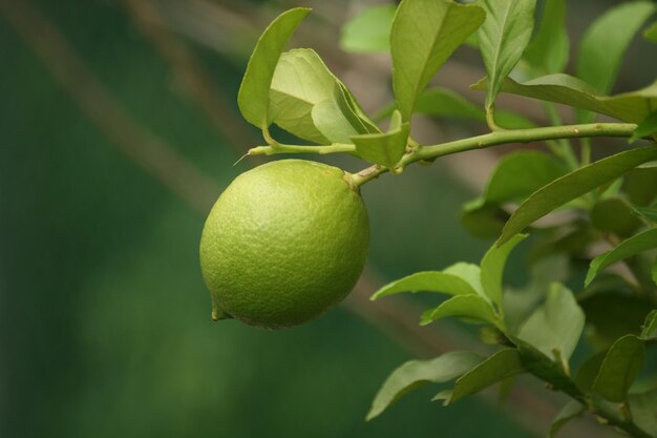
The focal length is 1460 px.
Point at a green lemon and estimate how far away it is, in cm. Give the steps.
Position in the image: (284, 244)
Opposite edges: (213, 313), (347, 181)
Size in pixels = √((347 - 213)² + (313 - 181)²) = 188 px
True size ≈ 6.9 cm
Depth = focal length × true size / size in pixels = 1460 × 6.9 / 188 = 53.6 cm
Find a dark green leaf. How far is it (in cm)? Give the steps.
Position in the image: (266, 66)
Opposite edges: (246, 119), (290, 9)
Size in pixels = √((290 - 246)² + (119 - 9)²) = 118 px
True size ≈ 4.3 cm
Depth = focal length × true size / size in pixels = 1460 × 4.3 / 118 = 53.2 cm
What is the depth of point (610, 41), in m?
0.72
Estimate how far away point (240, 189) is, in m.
0.54
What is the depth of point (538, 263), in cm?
77.3
